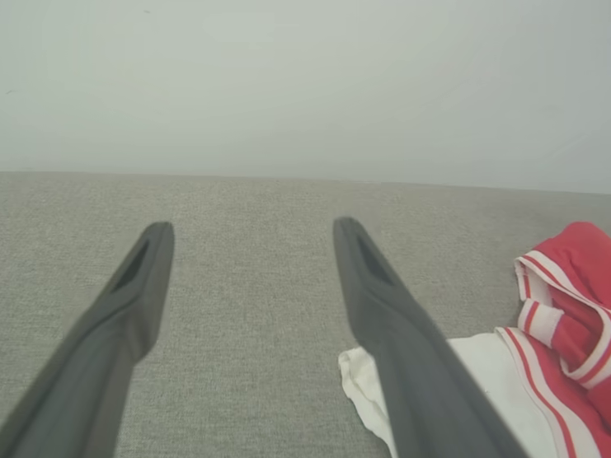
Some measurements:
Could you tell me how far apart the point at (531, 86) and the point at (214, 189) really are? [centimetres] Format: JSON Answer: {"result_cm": 54.4}
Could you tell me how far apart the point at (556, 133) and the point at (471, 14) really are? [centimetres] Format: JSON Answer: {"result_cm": 27.6}
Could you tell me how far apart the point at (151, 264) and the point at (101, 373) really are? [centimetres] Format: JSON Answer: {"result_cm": 2.6}
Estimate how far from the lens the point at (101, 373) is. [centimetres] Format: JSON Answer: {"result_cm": 6.4}
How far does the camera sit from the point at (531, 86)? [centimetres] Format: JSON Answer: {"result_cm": 65.9}
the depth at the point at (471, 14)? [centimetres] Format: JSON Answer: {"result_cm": 58.0}
